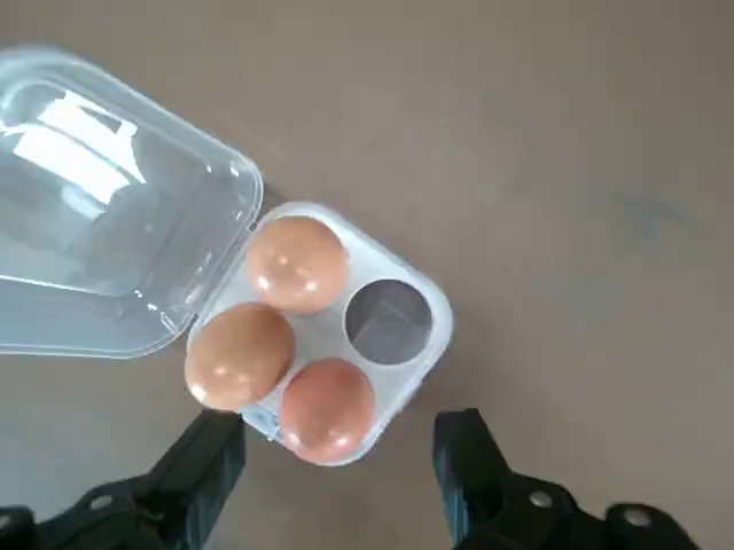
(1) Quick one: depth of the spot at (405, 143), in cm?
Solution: 22.7 centimeters
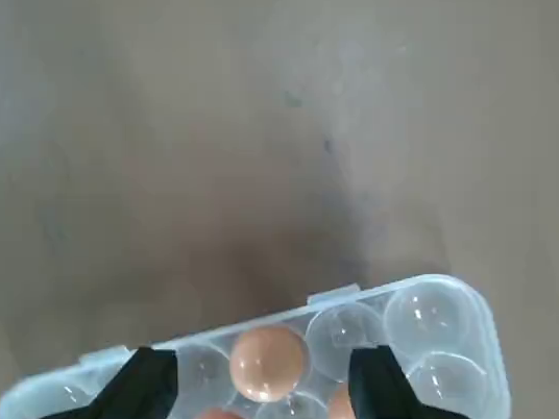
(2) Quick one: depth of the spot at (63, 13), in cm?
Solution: 25.4 centimeters
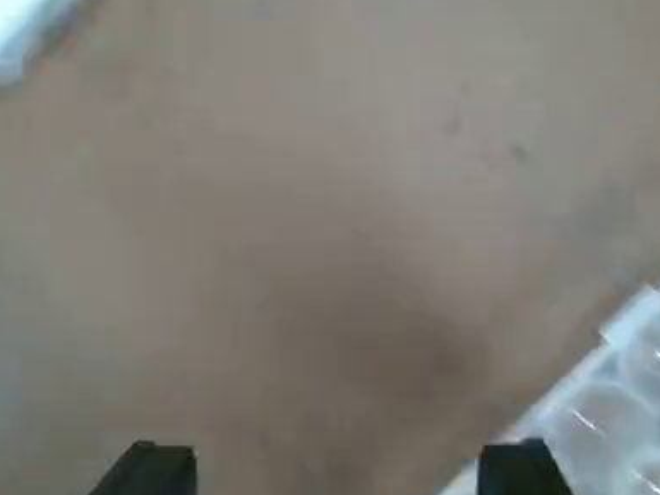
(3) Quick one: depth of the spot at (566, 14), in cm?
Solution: 30.5 centimeters
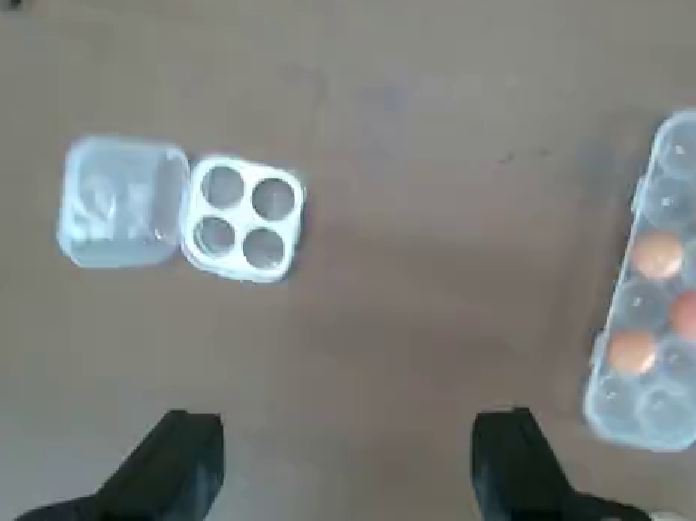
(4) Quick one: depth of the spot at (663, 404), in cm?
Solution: 53.1 centimeters
